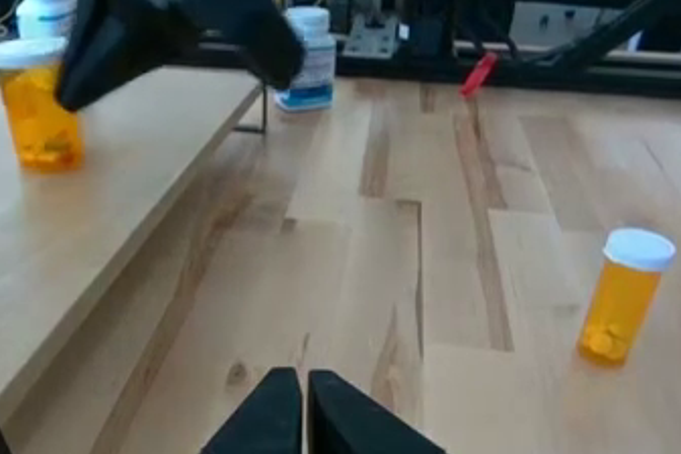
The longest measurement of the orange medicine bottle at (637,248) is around 0.076 meters.
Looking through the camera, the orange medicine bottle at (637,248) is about 0.325 meters away.
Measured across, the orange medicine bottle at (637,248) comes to 0.028 meters.
